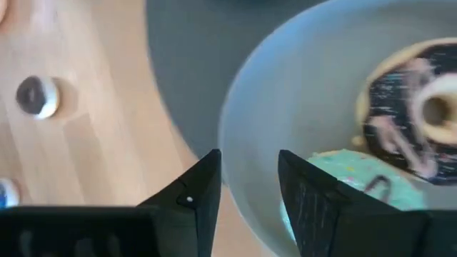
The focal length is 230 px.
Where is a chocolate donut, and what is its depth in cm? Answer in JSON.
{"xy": [410, 133], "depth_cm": 13.0}
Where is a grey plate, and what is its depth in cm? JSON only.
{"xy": [288, 111], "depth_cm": 18.2}
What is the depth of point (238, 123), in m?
0.19
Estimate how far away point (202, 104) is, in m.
0.21
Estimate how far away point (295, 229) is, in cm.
8.8
